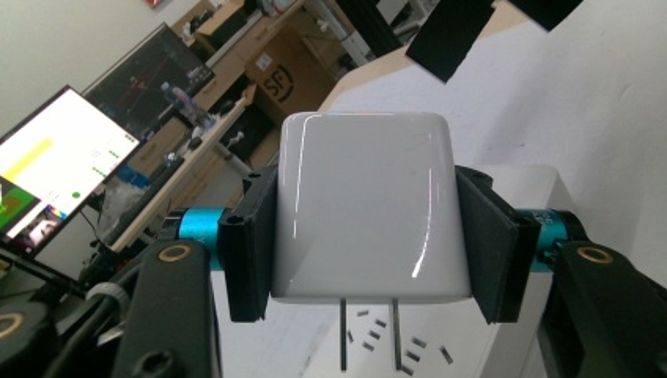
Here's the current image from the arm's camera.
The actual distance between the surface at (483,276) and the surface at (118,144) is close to 1.76 metres.
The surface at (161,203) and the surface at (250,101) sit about 1.33 metres from each other.
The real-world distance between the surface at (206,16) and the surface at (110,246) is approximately 2.35 metres.
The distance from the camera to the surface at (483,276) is 0.07 metres.
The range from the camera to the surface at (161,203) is 1.29 metres.
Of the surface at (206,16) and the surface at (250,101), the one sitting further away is the surface at (206,16).
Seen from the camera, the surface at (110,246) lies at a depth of 1.25 metres.
